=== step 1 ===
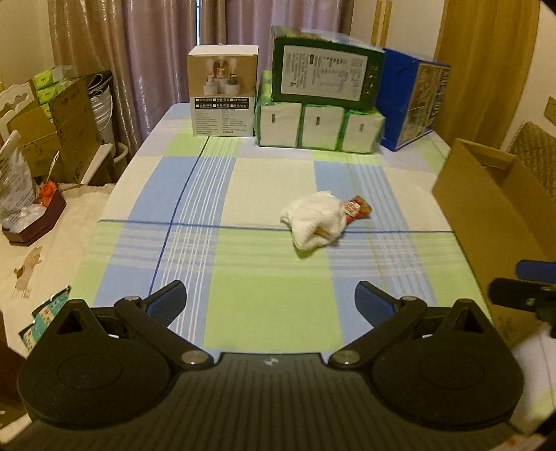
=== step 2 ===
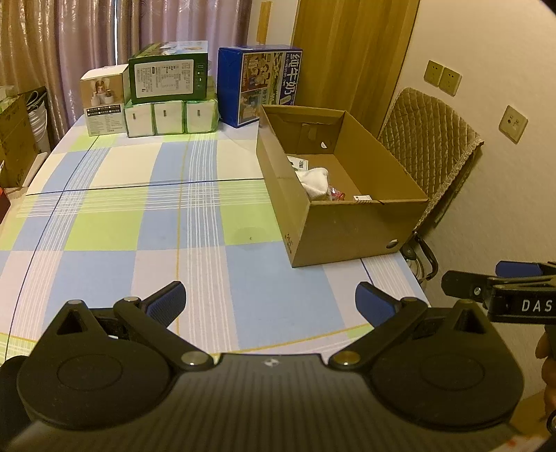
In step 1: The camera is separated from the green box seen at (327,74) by 40.2 centimetres.
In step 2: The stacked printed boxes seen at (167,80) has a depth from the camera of 53.5 centimetres.
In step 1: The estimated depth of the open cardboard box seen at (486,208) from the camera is 28.5 centimetres.
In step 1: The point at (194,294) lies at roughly 28.1 centimetres from the camera.
